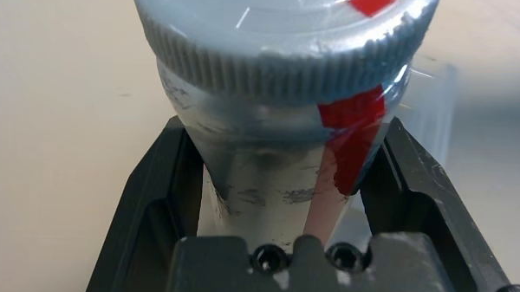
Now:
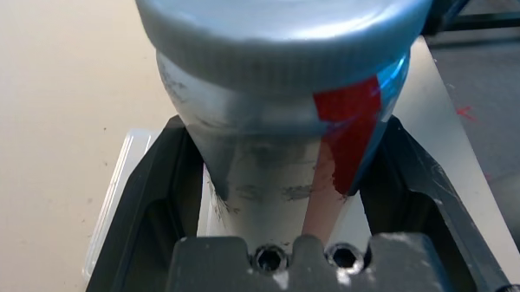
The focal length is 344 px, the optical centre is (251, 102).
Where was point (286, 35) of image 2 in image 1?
moved
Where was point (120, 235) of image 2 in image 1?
on the gripper
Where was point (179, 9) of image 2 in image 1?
moved
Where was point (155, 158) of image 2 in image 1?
on the gripper
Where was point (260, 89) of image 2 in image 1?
moved
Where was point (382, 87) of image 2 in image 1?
on the gripper
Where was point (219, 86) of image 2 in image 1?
moved
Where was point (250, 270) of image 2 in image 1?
on the gripper
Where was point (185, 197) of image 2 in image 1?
on the gripper
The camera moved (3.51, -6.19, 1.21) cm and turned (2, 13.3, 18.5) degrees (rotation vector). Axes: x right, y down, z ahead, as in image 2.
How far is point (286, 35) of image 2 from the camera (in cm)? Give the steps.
Match in image 1: it moved, so can't triangulate
Depth by eye ≈ 5.7 cm
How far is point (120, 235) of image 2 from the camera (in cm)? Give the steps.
Match in image 1: it moves with the camera, so can't triangulate
Depth by eye ≈ 7.8 cm
